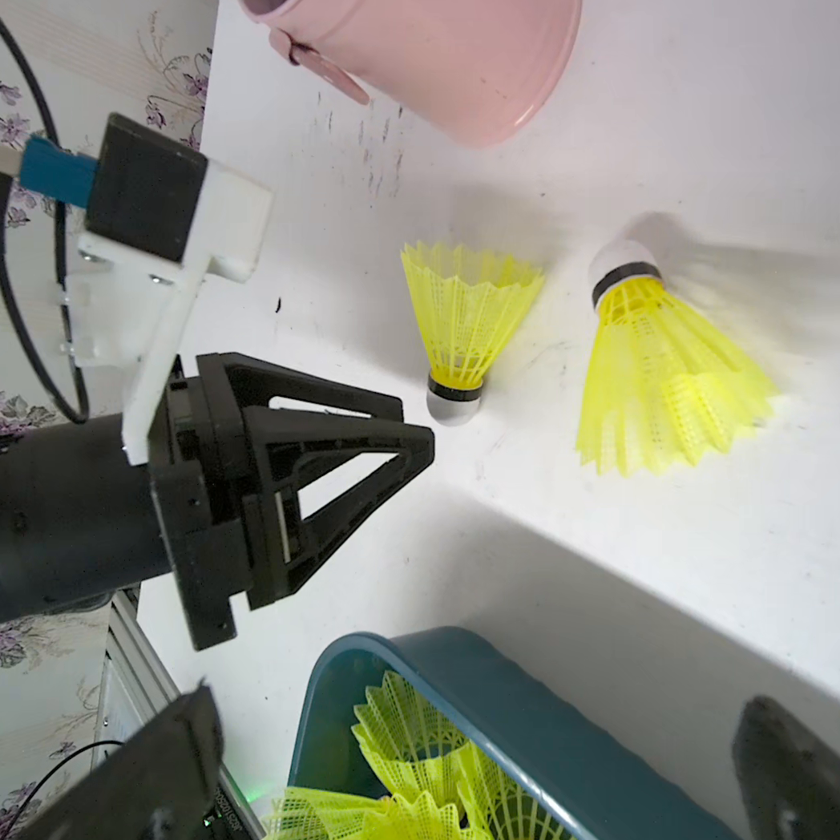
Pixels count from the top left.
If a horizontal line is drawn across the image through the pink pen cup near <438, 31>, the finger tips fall below it.
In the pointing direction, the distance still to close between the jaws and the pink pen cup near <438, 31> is 18cm.
